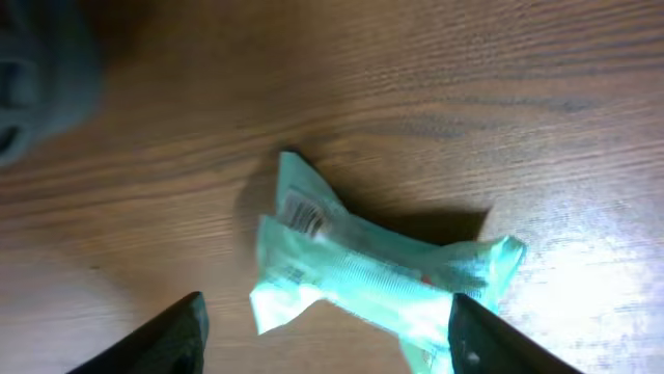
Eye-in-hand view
Prompt: Along the camera's viewing axis, how much farther is the surface at (501, 304) than the surface at (474, 65)?
Response: 3.0 cm

Prompt: Can you see whether the surface at (238, 156) or the pale green packet at (364, 271) is farther from the camera?
Response: the surface at (238, 156)

Prompt: Tell me if the surface at (132, 64) is nearer to the camera than 21 cm.
Response: yes

Prompt: How far is the surface at (569, 159) from me, looking through this camera?
Response: 14.7 cm

Prompt: is the surface at (232, 259) more distant from the lens than the surface at (591, 239)
Response: yes

